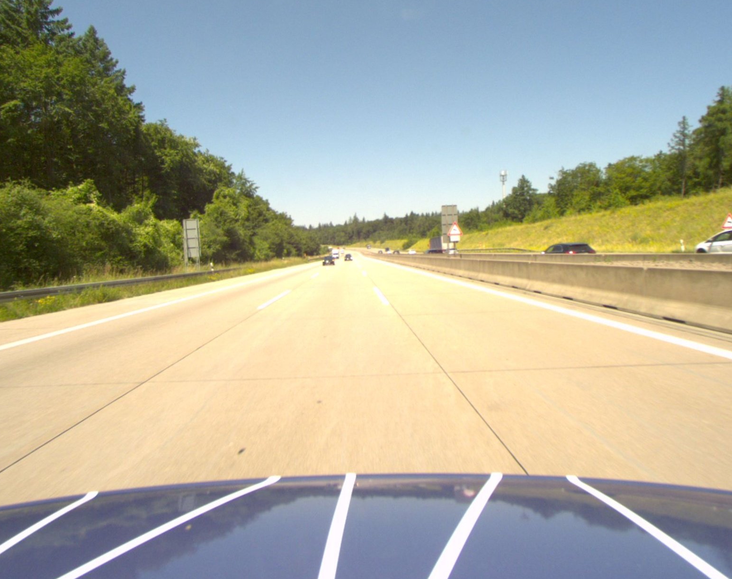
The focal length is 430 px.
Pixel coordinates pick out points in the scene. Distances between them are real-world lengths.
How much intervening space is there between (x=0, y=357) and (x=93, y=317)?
563 cm

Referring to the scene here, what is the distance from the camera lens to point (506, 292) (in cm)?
1584

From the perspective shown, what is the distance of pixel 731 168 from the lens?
7176 centimetres

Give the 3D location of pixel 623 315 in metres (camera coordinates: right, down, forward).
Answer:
(5.68, 0.53, 9.85)

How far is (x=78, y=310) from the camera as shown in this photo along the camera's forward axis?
14914 mm

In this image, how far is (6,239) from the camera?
17.8 metres

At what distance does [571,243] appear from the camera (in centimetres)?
5639

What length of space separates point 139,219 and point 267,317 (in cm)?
2098

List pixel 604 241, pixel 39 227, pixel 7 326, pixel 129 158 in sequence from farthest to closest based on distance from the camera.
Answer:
pixel 129 158 → pixel 604 241 → pixel 39 227 → pixel 7 326

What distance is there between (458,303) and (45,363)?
10152mm

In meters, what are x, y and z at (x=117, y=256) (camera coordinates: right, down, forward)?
(-14.99, -2.04, 25.25)

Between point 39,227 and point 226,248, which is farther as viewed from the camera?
point 226,248

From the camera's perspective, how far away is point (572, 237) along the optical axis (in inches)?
2388

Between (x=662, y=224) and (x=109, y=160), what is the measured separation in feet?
211

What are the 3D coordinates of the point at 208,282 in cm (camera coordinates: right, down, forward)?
(-1069, -55, 2862)

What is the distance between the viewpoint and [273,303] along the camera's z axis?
14.9m

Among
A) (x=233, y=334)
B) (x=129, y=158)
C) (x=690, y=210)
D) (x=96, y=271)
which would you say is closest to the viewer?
(x=233, y=334)

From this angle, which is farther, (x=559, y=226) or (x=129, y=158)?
(x=559, y=226)

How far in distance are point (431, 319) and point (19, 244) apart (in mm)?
18042

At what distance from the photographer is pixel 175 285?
2345 cm

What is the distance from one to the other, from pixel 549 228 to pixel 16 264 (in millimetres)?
72196

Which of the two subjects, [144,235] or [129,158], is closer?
[144,235]

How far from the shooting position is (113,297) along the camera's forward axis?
17171mm
